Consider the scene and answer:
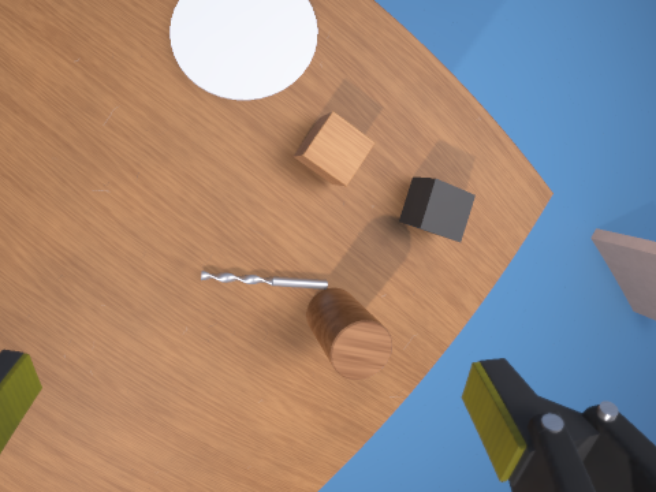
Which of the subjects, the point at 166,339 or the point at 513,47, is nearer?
the point at 166,339

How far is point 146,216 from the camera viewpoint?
25.5 cm

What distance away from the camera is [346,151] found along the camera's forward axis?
248 millimetres

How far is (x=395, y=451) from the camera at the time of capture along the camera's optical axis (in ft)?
4.468

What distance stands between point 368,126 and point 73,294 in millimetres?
242

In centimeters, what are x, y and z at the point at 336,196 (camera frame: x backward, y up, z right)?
(-28.7, 3.5, 0.6)

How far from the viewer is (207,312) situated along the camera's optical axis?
27.8cm

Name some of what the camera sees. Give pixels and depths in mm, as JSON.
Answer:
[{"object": "block", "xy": [334, 149], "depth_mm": 246}, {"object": "coaster", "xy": [243, 44], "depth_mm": 247}, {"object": "cube", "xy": [438, 208], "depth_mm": 270}, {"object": "cylinder", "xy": [349, 334], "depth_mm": 232}]

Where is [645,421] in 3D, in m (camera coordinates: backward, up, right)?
(-1.908, -1.082, 2.031)

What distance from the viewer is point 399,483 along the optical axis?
1.405 m

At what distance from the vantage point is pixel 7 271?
9.18 inches

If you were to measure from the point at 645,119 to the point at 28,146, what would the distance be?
2.118 metres

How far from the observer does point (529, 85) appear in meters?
1.236

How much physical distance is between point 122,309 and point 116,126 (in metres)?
0.127

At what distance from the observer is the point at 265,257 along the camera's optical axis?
282 millimetres

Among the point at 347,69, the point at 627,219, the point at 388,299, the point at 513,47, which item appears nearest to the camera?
the point at 347,69

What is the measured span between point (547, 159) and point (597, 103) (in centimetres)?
39.7
